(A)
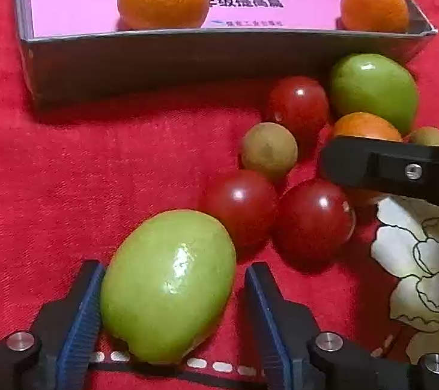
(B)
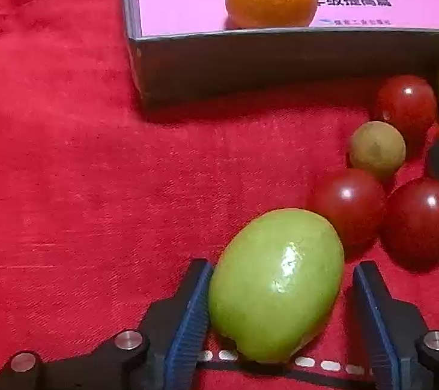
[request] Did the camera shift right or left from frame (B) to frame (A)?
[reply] Right.
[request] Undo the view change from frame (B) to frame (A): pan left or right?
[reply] Left.
